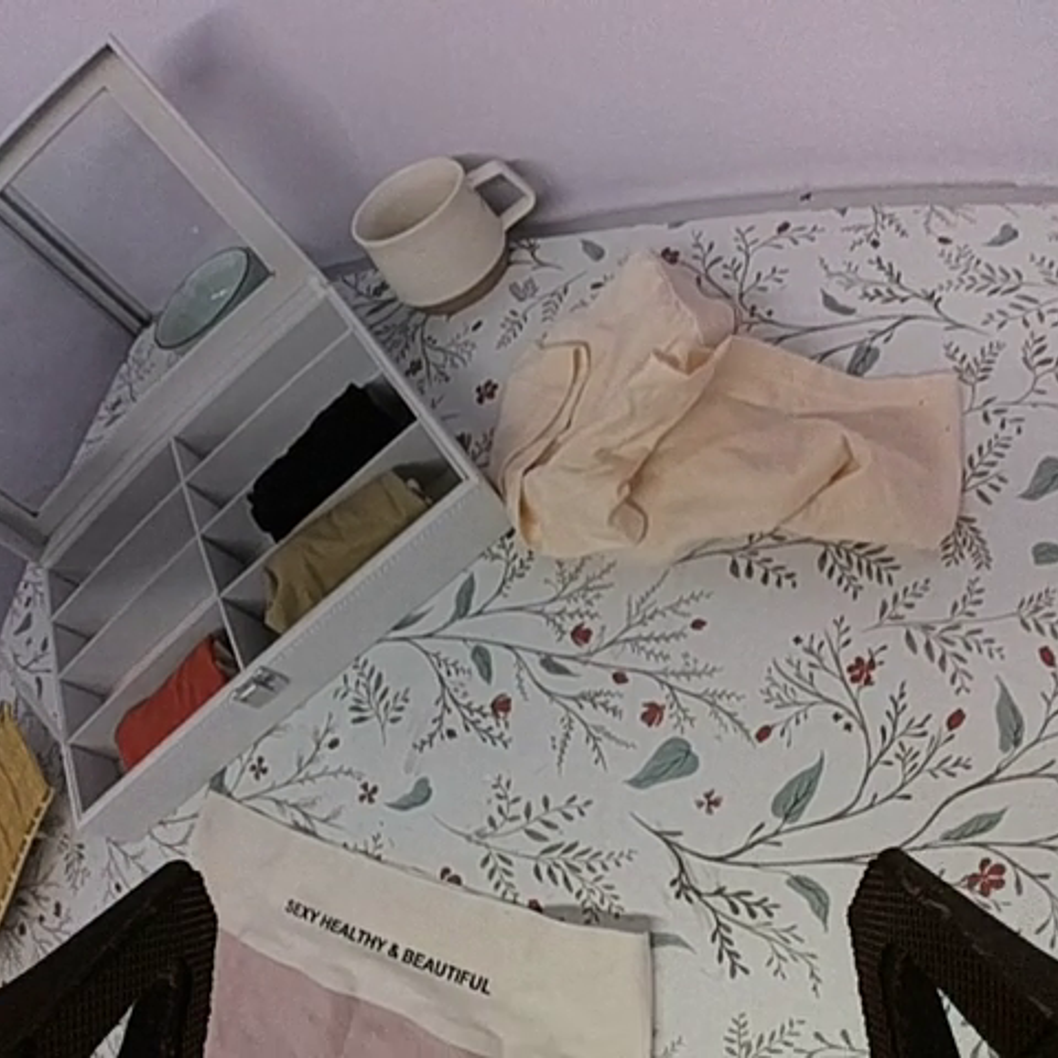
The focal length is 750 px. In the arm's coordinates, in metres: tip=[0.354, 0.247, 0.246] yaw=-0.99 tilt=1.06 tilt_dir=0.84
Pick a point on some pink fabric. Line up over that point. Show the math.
Pink fabric: pixel (272, 1012)
Spot straight below the gripper: (762, 919)
Error right in the image: about -0.258 m
Error up in the image: about -0.049 m
Image right, in the arm's axes = (cos(yaw), sin(yaw)) = (cos(-0.99), sin(-0.99)) = (0.549, -0.836)
Image up, in the arm's axes = (-sin(yaw), cos(yaw)) = (0.836, 0.549)
Move = error right * image right + error up * image up = -0.258 * (0.549, -0.836) + (-0.049) * (0.836, 0.549) = (-0.183, 0.189) m
Target = tip + move = (0.354, 0.247) + (-0.183, 0.189) = (0.171, 0.436) m
Length of the move = sqrt((-0.183)^2 + 0.189^2) = 0.263 m
Lined up before the move (within 0.02 m)? 0.263 >= 0.02, so no
